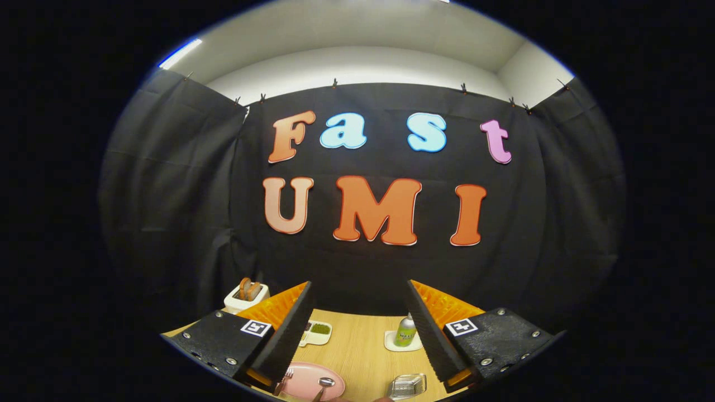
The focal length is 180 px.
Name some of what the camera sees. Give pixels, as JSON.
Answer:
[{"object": "silver metal spoon", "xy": [324, 385]}]

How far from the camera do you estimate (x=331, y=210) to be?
2.532ft

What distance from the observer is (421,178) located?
717mm

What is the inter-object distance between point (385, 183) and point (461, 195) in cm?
32.8

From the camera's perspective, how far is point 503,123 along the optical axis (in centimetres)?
66.1

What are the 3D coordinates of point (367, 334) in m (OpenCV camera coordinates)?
(0.021, 0.525, 0.511)

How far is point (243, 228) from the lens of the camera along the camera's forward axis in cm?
84.7

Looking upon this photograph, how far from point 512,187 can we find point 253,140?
4.625ft

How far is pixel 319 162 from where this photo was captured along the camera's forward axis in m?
0.796

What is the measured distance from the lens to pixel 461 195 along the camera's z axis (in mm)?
685

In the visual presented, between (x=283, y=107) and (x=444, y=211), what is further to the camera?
(x=283, y=107)

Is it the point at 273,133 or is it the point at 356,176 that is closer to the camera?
the point at 356,176

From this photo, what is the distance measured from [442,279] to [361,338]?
432 mm

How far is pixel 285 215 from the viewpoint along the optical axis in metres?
0.811

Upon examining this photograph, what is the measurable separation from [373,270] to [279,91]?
1.363 m

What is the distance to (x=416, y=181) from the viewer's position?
0.717m

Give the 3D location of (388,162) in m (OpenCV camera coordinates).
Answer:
(0.112, -0.224, 0.744)
